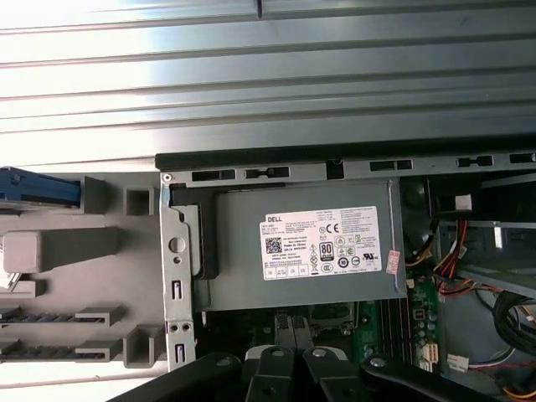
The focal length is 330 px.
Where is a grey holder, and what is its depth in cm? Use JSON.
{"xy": [85, 252], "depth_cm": 29.7}
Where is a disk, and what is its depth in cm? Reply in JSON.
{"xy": [38, 188], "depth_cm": 27.0}
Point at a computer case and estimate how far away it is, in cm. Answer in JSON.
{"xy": [177, 252], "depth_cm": 20.1}
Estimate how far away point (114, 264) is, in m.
0.364
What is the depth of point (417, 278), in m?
0.350
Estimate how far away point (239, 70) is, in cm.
38.0
